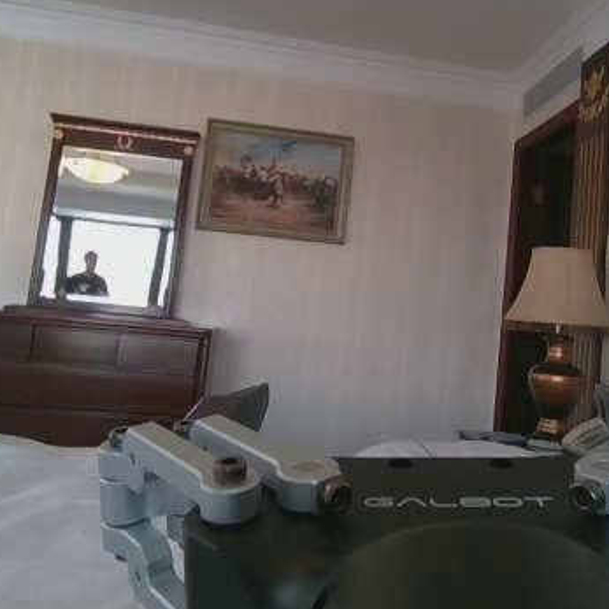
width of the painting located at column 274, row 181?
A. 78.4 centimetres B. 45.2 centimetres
A
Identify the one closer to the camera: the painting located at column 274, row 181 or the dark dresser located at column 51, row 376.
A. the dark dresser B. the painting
A
